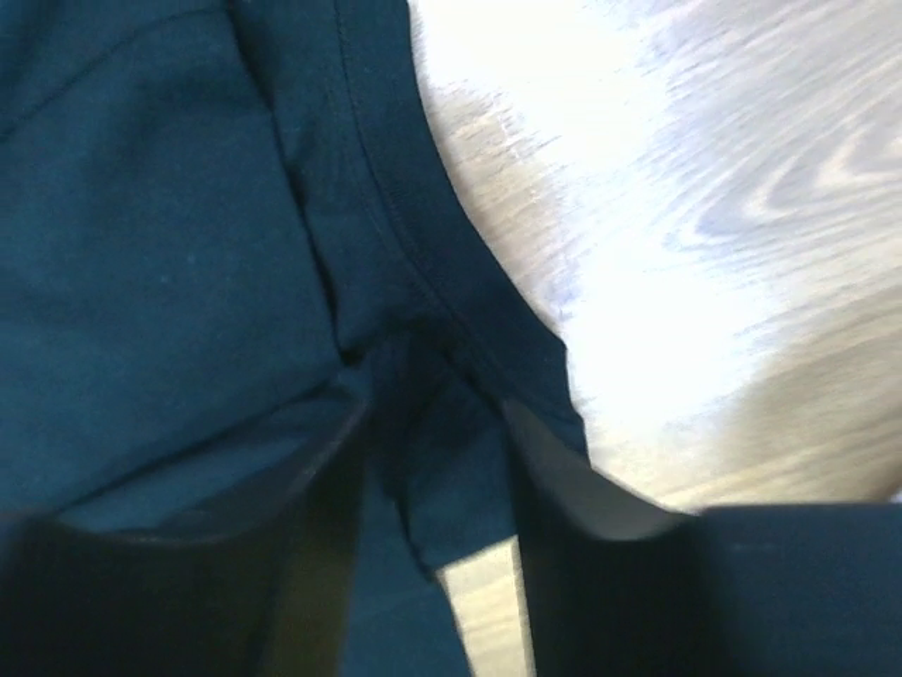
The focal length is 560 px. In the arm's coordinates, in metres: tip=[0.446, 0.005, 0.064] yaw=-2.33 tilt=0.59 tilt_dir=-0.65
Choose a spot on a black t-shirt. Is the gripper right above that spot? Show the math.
Black t-shirt: at (155, 254)
Spot straight below the gripper: (447, 364)
Gap right in the image ~ -0.094 m
Gap up in the image ~ 0.038 m
Image right, in the arm's axes = (cos(yaw), sin(yaw)) = (cos(-2.33), sin(-2.33)) = (-0.688, -0.725)
Image up, in the arm's axes = (-sin(yaw), cos(yaw)) = (0.725, -0.688)
Move = gap right * image right + gap up * image up = -0.094 * (-0.688, -0.725) + 0.038 * (0.725, -0.688) = (0.092, 0.042) m
New position = tip + move = (0.446, 0.005) + (0.092, 0.042) = (0.538, 0.047) m
Length of the move = sqrt(0.092**2 + 0.042**2) = 0.101 m
Lined up (within 0.02 m)? 0.101 >= 0.02, so no
